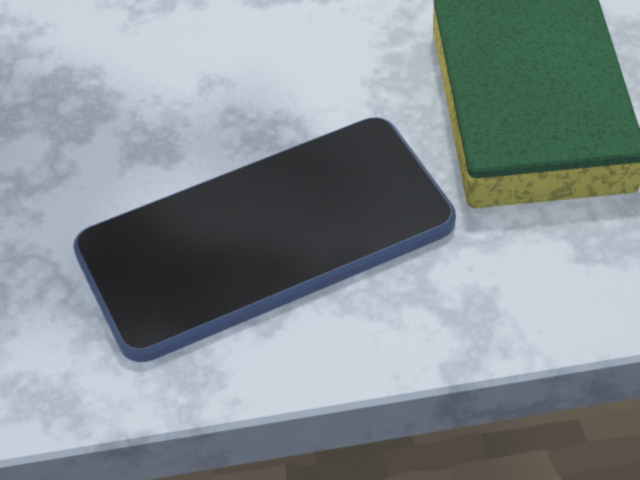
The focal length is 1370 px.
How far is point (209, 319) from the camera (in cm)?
52.7
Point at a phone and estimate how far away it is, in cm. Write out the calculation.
Location: (260, 237)
Edge pixels: (98, 302), (424, 166)
Span in the image = sqrt((424 - 98)^2 + (302 - 166)^2) = 353 px
True span: about 14.6 cm
Depth = focal length * true span / span in the image = 1370 * 14.6 / 353 = 56.7 cm
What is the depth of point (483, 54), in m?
0.586
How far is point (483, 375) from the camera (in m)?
0.514
